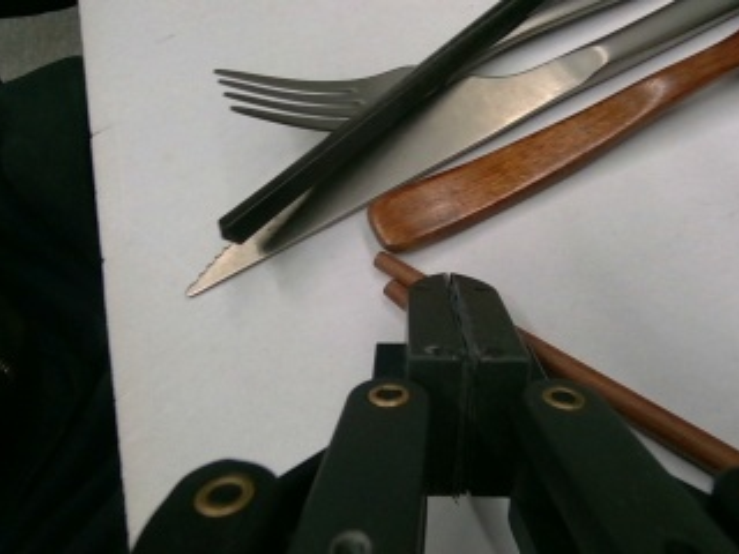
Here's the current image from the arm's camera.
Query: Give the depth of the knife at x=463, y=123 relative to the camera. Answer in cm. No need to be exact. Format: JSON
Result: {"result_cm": 14}
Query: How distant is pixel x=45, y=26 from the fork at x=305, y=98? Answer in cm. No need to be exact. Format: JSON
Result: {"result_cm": 152}
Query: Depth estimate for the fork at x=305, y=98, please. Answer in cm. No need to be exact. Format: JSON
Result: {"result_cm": 14}
